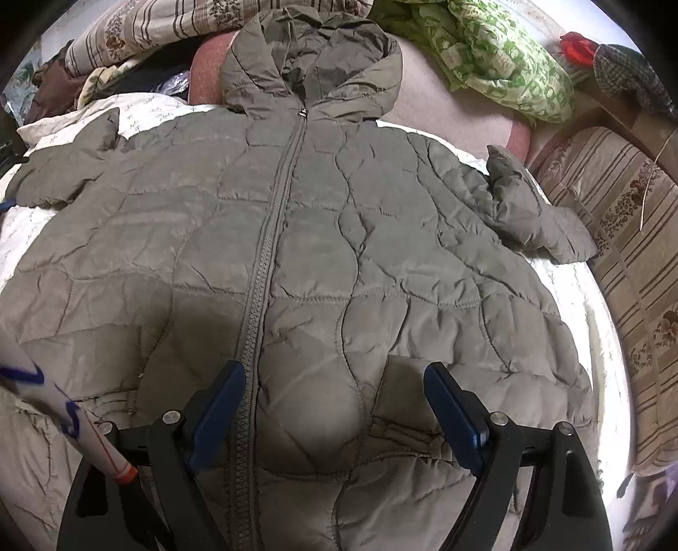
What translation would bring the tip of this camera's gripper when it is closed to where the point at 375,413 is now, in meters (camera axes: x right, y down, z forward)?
(0.019, 0.024, -0.011)

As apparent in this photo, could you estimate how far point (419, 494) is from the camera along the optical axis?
0.289 ft

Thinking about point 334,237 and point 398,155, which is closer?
point 334,237

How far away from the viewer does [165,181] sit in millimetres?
184

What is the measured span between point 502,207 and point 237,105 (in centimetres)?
37.5

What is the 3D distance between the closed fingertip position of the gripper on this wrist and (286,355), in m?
0.03

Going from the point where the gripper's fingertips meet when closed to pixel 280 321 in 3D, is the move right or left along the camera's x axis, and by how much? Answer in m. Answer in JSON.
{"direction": "left", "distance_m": 0.032}

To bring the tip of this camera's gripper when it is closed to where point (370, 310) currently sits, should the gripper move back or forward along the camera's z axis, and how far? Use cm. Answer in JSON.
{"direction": "forward", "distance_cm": 2.5}

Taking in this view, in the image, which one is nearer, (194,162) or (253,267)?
(253,267)

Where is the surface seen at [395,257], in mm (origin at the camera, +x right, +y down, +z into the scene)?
(44, -25, 185)

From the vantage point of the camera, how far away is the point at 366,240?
19.2 cm

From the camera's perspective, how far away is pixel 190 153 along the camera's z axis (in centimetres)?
21.5

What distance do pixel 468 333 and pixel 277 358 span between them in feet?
0.37

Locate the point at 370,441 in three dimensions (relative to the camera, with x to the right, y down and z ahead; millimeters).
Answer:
(17, 72, 111)

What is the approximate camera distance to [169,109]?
0.34 m

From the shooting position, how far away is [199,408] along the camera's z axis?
0.237 ft

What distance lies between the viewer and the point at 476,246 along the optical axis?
210mm

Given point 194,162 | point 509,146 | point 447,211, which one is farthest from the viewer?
point 509,146

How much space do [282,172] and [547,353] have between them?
272 millimetres

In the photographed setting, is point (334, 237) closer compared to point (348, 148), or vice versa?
point (334, 237)

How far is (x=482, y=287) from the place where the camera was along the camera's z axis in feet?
0.57

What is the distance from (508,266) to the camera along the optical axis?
0.630 feet

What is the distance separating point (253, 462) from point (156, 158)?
289 mm

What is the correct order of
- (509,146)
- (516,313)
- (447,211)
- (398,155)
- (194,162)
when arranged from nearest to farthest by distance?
(516,313), (194,162), (447,211), (398,155), (509,146)

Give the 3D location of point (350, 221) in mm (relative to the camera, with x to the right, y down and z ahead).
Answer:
(12, -57, 205)

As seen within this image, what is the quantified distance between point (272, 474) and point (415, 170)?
325 mm

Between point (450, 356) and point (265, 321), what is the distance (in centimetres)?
10.6
